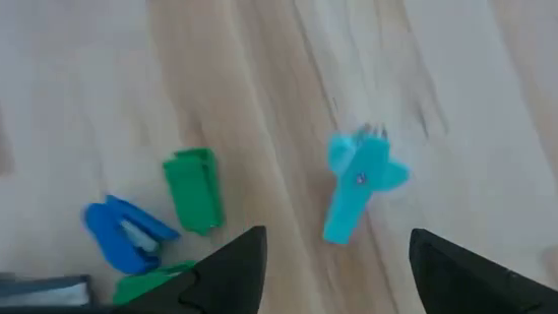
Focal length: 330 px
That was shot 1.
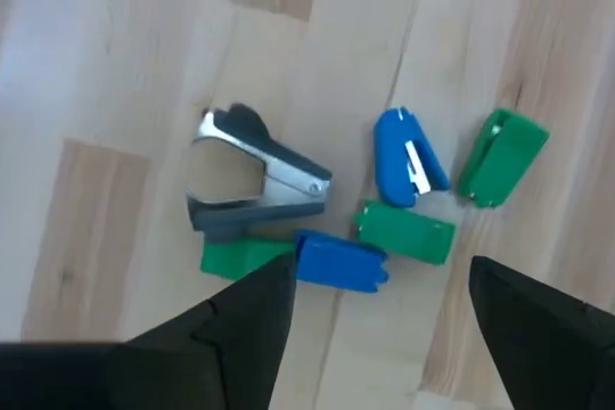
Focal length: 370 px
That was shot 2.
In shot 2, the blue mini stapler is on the right.
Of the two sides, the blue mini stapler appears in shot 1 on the left.
